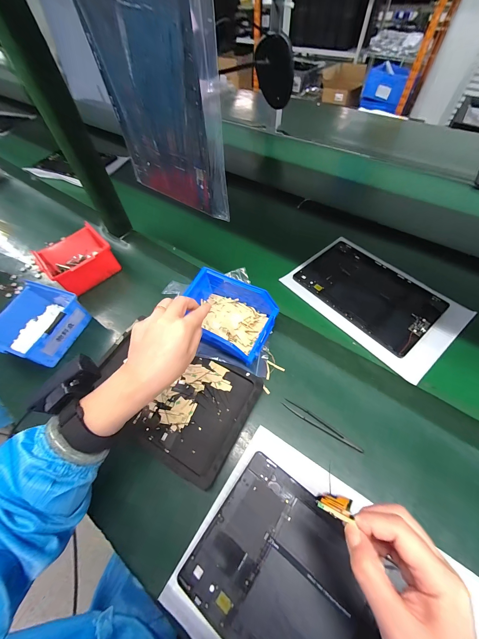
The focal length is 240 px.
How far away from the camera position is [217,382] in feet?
1.208

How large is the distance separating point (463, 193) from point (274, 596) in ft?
3.139

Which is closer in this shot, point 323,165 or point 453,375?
point 453,375

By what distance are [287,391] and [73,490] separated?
0.905 feet

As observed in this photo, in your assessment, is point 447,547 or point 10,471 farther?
point 447,547

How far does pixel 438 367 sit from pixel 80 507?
51.4 cm

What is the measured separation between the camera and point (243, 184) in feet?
2.419

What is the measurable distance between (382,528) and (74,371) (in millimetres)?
319

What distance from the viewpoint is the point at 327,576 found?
10.11 inches

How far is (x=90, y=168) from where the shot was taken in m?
0.467

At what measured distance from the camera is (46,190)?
99.4 cm

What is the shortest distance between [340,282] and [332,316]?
0.082 meters

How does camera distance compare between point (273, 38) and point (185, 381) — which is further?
point (273, 38)

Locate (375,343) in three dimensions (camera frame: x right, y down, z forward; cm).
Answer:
(23.0, 4.0, 41.0)

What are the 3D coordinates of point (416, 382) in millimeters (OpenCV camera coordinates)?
(269, 95, 369)

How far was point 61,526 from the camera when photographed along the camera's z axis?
0.244 m

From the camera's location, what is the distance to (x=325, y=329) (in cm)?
43.3

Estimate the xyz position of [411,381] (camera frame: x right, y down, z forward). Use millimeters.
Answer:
(263, 95, 373)

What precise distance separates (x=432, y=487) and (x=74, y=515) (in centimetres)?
40.9

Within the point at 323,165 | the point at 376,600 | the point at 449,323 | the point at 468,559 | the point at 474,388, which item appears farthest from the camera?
the point at 323,165

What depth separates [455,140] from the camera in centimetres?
88.0

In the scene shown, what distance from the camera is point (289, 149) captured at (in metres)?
0.921

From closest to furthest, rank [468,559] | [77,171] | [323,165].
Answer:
1. [468,559]
2. [77,171]
3. [323,165]
